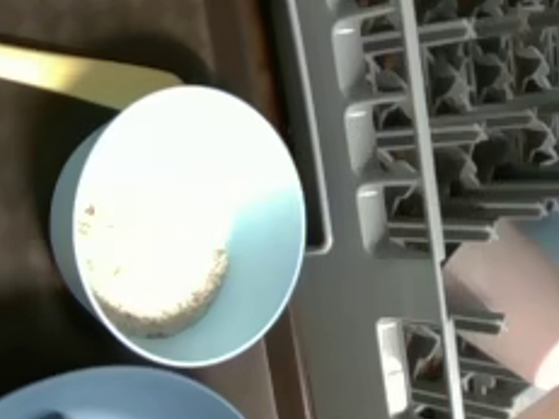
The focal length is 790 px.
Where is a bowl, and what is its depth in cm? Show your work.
Location: (192, 156)
Opposite edges: (97, 314), (276, 134)
Size in the image = sqrt((276 - 97)**2 + (314 - 134)**2) = 254 px
Physical size ~ 11.4 cm
Depth = focal length * physical size / size in the image = 790 * 11.4 / 254 = 35.5 cm
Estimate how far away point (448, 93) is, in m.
0.501
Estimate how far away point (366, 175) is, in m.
0.393
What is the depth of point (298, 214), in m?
0.379
